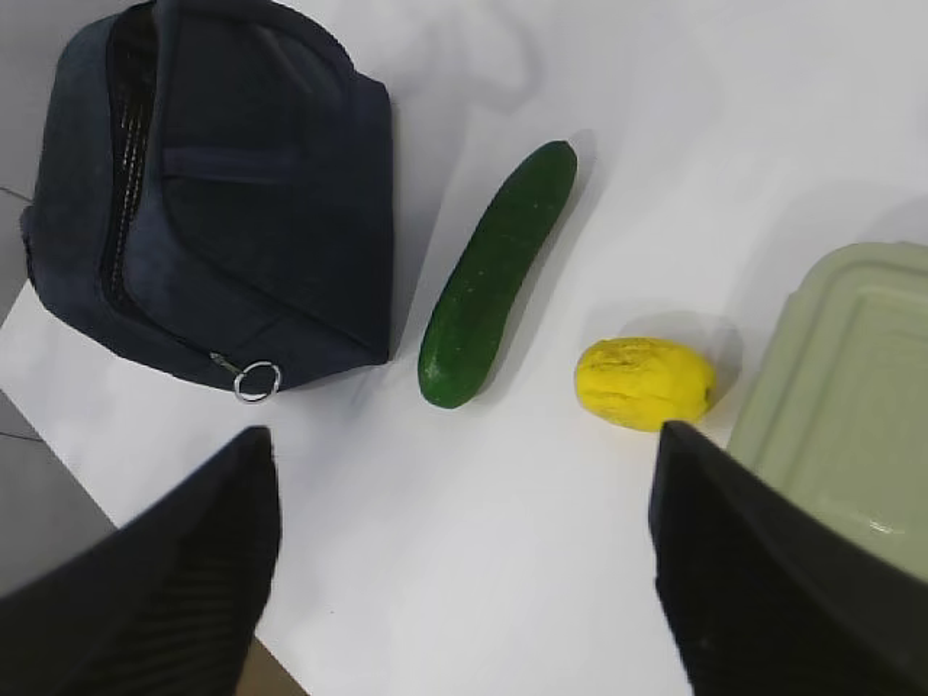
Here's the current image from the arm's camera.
<question>Tell me how far the end effector's fingertips are from the cucumber. Tell me briefly.</question>
<answer>The cucumber lies roughly 298 mm from the fingertips.</answer>
